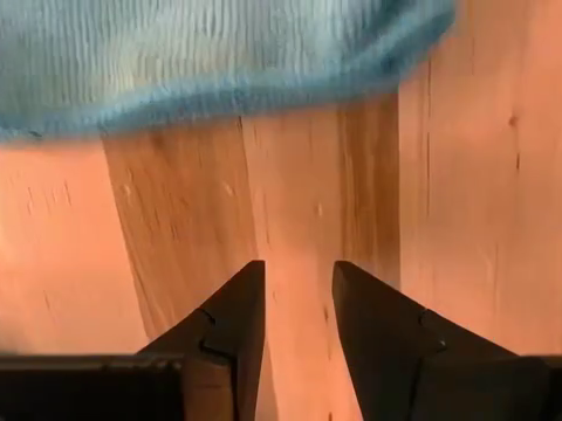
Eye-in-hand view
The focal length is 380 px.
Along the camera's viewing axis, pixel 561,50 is 9.9 cm out.
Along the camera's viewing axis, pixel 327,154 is 11.1 cm out.
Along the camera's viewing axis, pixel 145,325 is 13.3 cm out.
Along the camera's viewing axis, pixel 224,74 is 10.7 cm out.
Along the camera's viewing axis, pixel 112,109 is 11.2 cm out.
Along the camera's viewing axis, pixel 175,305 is 13.0 cm out.
